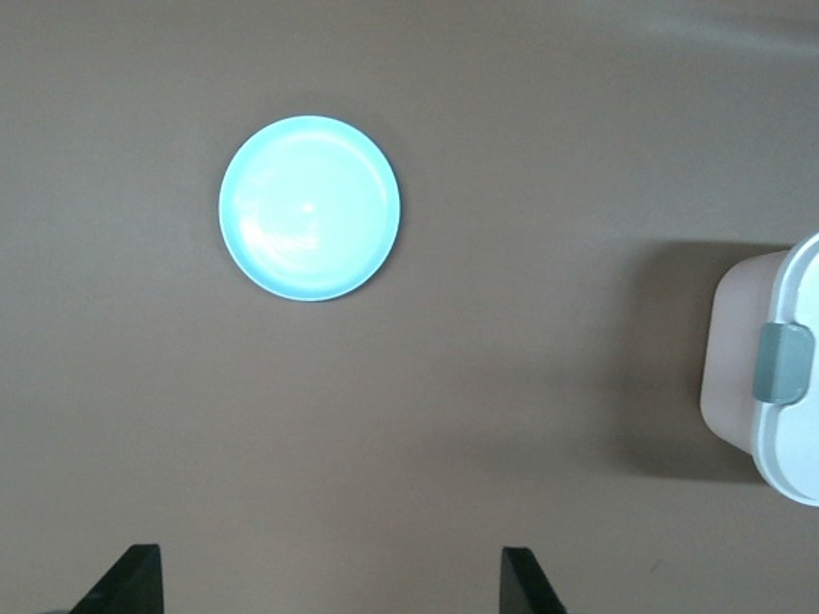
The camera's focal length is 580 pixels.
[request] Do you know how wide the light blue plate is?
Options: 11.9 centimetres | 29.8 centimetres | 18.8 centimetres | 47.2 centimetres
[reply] 18.8 centimetres
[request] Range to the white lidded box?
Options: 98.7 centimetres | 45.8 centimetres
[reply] 45.8 centimetres
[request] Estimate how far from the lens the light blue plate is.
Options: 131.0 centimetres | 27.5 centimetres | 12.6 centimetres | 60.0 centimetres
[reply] 60.0 centimetres
